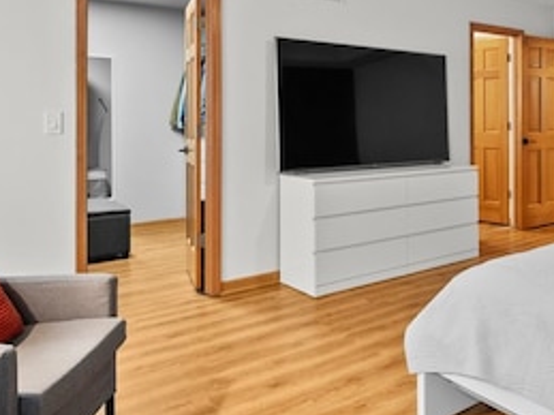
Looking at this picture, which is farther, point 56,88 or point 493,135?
point 493,135

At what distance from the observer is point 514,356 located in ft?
6.00

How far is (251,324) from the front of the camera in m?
3.62

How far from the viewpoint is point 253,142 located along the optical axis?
423cm

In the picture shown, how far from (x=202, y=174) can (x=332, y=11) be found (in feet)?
5.17

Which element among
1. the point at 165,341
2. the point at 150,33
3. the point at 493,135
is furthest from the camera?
the point at 150,33

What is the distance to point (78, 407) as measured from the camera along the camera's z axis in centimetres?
215

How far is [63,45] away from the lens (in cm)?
357

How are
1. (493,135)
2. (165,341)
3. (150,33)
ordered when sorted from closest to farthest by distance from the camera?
(165,341) → (493,135) → (150,33)

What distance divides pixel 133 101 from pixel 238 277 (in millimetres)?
3592

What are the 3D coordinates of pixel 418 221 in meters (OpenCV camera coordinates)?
(1.13, 0.11, 4.42)

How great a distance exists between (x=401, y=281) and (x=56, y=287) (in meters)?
2.50

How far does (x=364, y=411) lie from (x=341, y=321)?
1080mm

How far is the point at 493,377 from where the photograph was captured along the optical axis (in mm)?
1901

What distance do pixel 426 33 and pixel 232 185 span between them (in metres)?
2.18

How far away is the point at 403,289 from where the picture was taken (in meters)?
4.05

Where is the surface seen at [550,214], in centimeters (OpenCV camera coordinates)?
(309, 12, 597)

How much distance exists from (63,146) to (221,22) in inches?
49.5

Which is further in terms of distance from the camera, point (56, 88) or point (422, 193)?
point (422, 193)

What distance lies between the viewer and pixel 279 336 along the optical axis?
3.36m

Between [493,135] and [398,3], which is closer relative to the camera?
[398,3]

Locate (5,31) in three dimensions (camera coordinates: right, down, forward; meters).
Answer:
(-1.42, -0.99, 3.43)

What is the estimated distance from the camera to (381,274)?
4295mm
